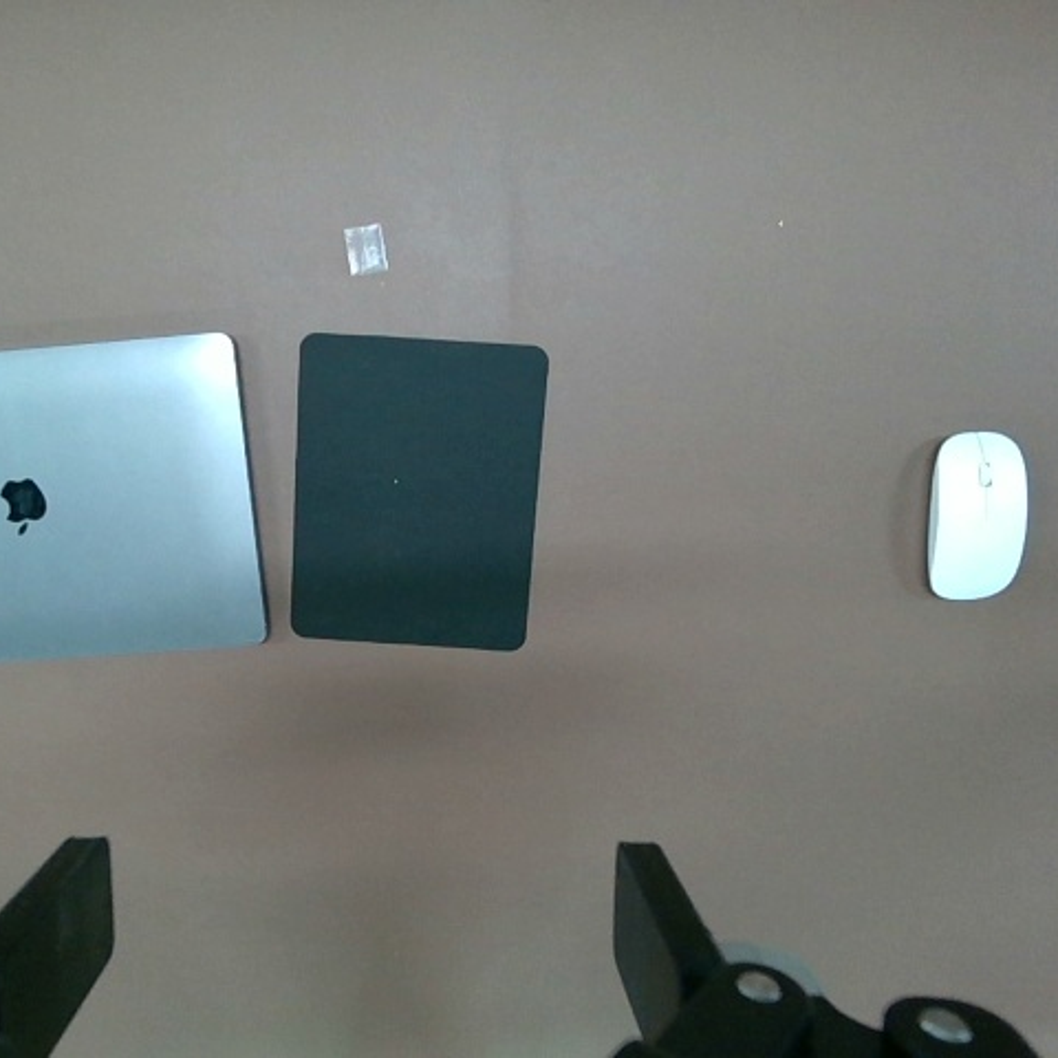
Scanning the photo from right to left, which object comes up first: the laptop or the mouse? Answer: the mouse
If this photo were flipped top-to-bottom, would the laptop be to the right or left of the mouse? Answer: left
